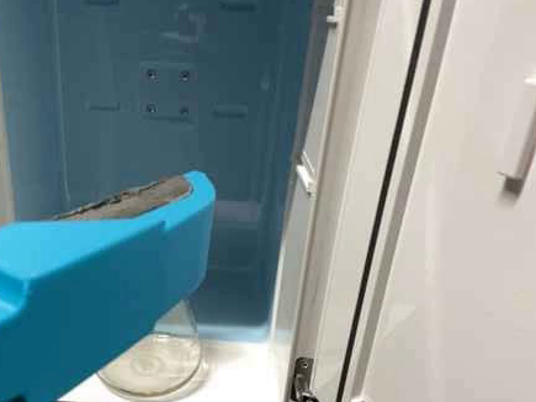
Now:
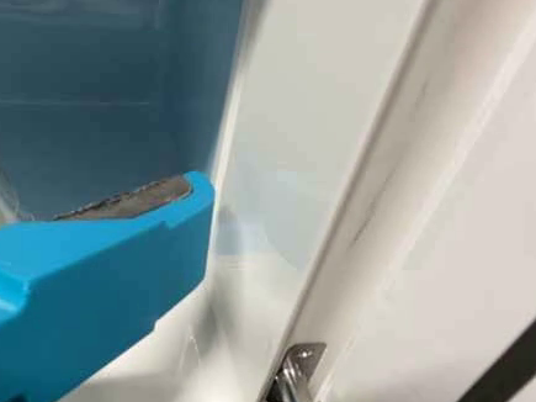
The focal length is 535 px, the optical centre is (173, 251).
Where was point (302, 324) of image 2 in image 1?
[301, 346]
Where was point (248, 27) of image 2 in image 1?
[287, 227]
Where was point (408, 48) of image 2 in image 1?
[313, 232]
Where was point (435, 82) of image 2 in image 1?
[325, 242]
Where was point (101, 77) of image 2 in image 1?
[226, 253]
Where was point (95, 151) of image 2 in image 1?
[218, 291]
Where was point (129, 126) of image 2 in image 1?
[240, 280]
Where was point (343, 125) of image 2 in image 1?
[304, 257]
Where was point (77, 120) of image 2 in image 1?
[210, 275]
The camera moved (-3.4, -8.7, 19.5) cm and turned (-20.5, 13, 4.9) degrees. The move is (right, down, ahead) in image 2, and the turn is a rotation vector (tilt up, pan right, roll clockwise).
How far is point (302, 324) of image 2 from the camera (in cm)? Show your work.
Match in image 1: (301, 346)
Lens distortion: small
With the camera's turn undone = (301, 346) rotated by (20.5, -13, -4.9) degrees = (176, 146)
Shift in y = 146 - 324 = -178 px
Pixels from centre = 146 - 251 = -105 px
Depth = (focal length * move down - pixels from centre * move ahead) / shift = (535 * (-8.7) - (-105) * 19.5) / (-178) = (-4654.5 - (-2047.5)) / (-178) = -2607 / (-178) = 14.6 cm
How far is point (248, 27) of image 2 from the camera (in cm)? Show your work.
Match in image 1: (287, 227)
Lens distortion: small
With the camera's turn undone = (287, 227) rotated by (20.5, -13, -4.9) degrees = (156, 20)
Shift in x = 156 - 248 = -92 px
Pixels from centre = 156 - 173 = -17 px
Depth = (focal length * move right - pixels from centre * move ahead) / shift = (535 * (-3.4) - (-17) * 19.5) / (-92) = (-1819 - (-331.5)) / (-92) = -1487.5 / (-92) = 16.2 cm
